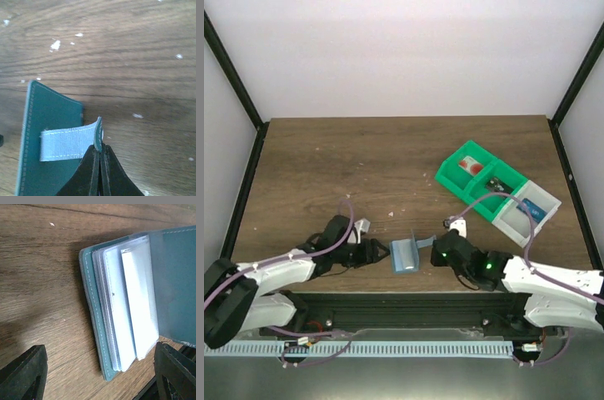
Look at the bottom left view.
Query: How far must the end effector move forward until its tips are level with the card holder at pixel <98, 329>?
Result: 3.3 cm forward.
